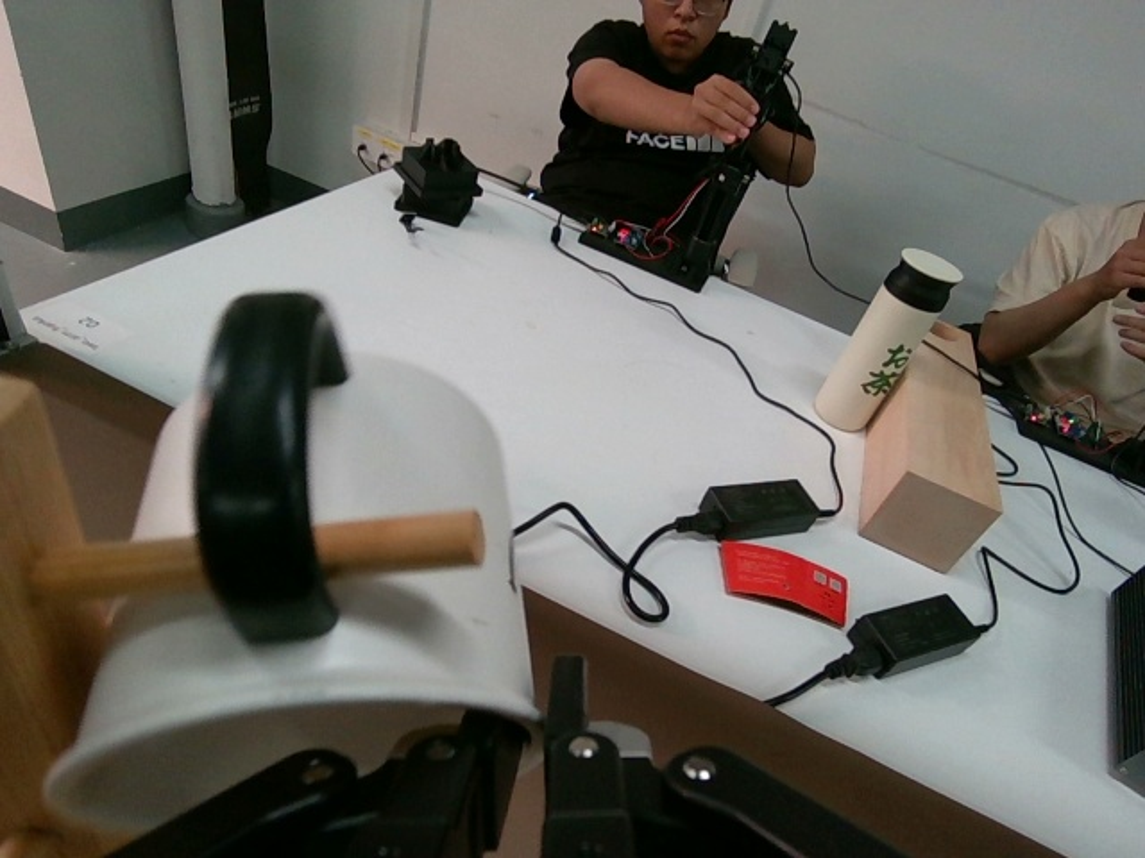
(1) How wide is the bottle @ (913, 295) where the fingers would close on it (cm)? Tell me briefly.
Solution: About 6.4 cm across.
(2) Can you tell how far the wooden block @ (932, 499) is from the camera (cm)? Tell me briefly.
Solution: About 64.2 cm.
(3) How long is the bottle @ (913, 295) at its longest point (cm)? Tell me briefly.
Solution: It's about 21.5 cm long.
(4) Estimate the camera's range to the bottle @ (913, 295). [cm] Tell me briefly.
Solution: Maybe 72.7 cm.
